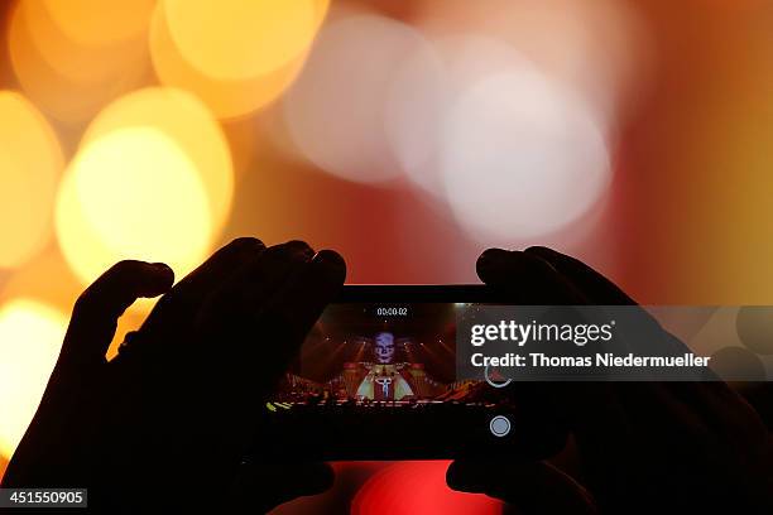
The smartphone less wide than 4 centimeters? (Y/N) -> N
